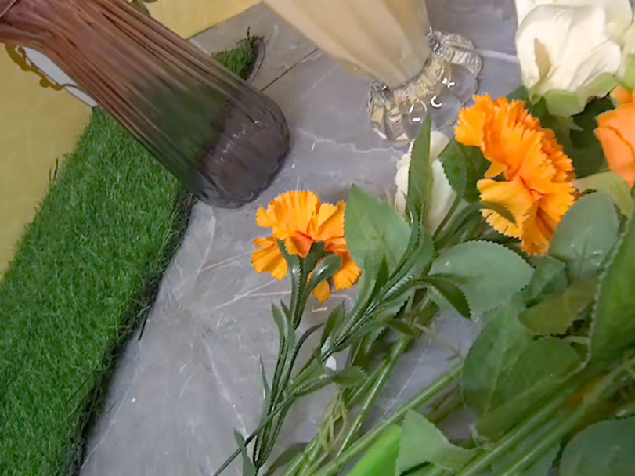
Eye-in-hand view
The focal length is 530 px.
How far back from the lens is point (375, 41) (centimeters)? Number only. 31.2
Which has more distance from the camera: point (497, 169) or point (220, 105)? point (220, 105)
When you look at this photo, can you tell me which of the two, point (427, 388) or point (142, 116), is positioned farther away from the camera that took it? point (142, 116)
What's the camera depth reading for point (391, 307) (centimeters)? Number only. 27.5
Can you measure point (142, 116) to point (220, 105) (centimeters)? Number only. 5.6
